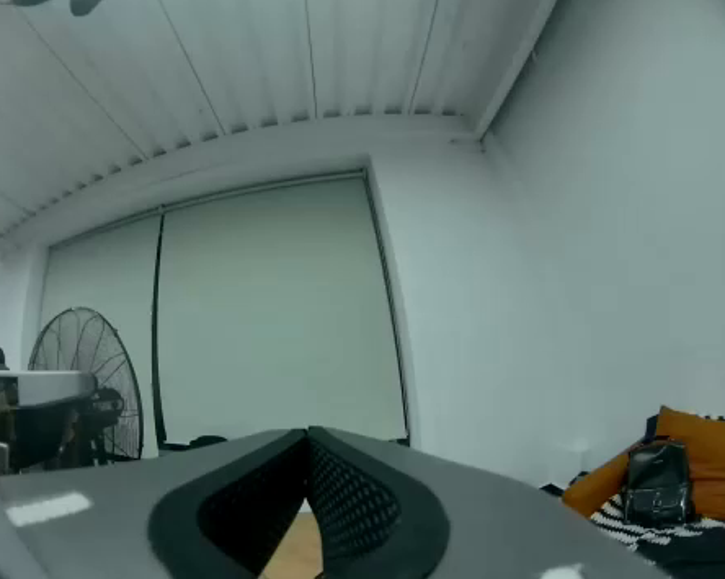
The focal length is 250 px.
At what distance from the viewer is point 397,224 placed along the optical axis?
1574 mm

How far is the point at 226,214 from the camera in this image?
1704 mm

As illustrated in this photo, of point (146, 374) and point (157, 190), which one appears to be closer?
point (146, 374)

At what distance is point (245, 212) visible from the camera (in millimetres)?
1721

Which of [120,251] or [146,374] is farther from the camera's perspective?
[120,251]

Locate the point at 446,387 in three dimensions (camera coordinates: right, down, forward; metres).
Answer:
(0.483, 0.535, 1.328)

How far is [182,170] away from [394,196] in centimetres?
159.7

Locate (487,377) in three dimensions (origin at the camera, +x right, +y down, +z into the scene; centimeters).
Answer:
(73.7, 49.3, 136.1)

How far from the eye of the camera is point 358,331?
1564mm

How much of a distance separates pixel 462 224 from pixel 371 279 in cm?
70.9

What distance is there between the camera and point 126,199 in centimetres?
142.3

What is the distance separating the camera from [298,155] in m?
1.61

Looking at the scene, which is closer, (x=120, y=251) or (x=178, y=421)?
(x=178, y=421)

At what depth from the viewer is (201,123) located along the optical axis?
1363 mm

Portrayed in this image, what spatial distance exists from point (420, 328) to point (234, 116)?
189.8 centimetres

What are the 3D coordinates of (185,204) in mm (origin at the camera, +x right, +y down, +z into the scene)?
(-1438, -747, 1672)

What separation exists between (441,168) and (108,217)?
2.89 metres

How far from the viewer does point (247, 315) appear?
151.5 centimetres

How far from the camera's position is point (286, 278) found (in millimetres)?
1612

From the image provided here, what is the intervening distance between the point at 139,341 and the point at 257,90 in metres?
2.02

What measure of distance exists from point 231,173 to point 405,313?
1585 millimetres
